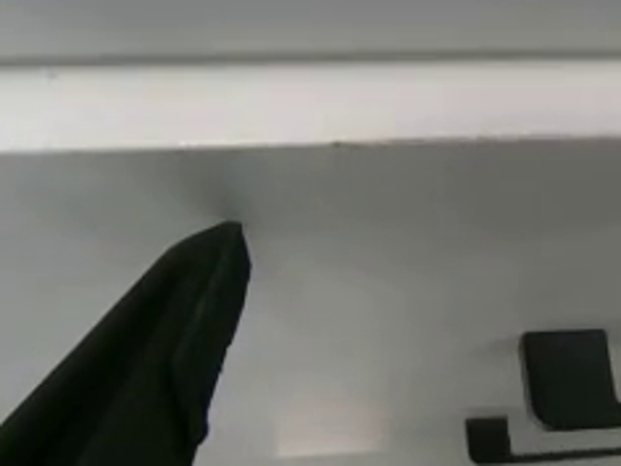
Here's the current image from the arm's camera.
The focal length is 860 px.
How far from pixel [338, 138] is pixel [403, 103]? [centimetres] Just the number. 1
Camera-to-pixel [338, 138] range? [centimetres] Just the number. 11
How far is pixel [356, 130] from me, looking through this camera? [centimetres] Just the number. 11
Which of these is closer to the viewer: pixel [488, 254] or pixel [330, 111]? pixel [330, 111]
